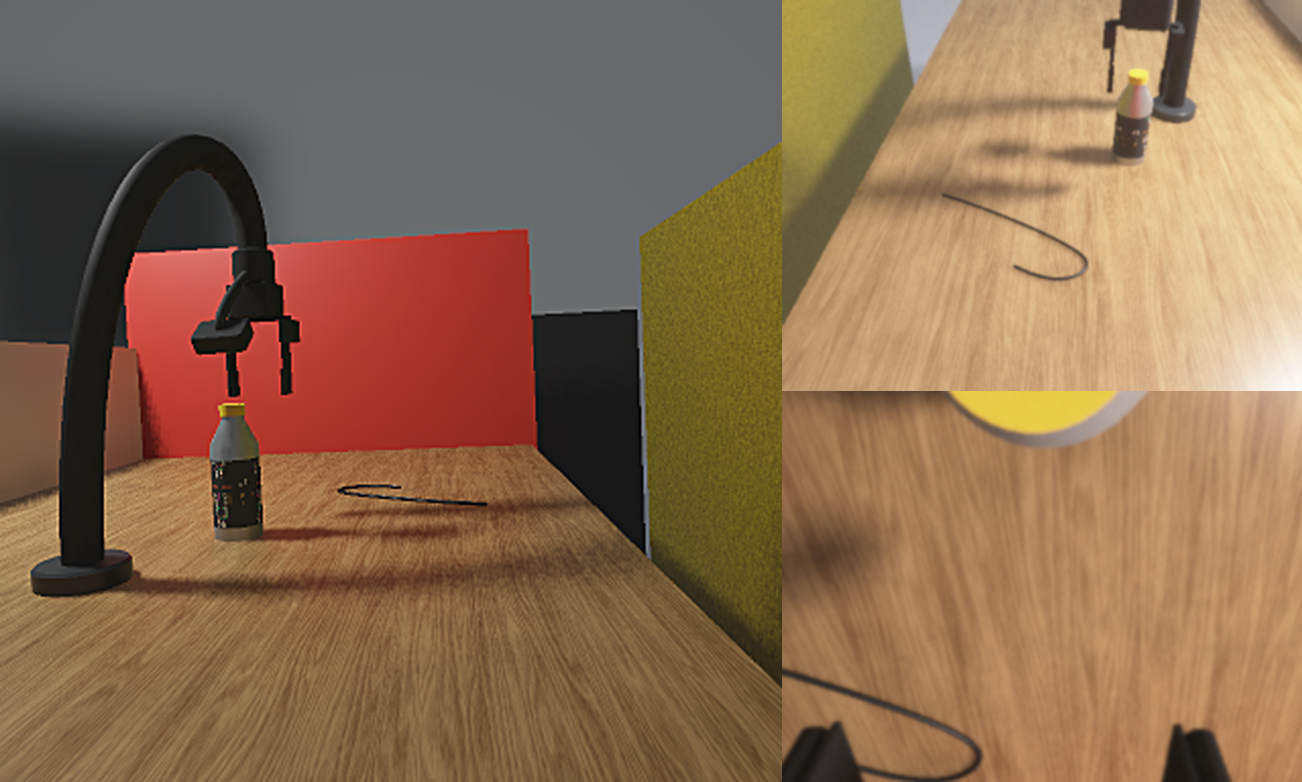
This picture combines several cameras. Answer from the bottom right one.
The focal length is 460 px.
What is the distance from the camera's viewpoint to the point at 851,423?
0.726 feet

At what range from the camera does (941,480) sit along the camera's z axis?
0.233 metres

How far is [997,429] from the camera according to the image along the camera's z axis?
4.20 inches

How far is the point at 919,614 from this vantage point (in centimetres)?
27.3

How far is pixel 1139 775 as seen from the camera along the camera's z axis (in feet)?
1.121

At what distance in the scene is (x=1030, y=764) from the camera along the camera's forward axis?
33.9 centimetres

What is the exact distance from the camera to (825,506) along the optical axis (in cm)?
24.2

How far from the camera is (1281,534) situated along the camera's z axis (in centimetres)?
24.1
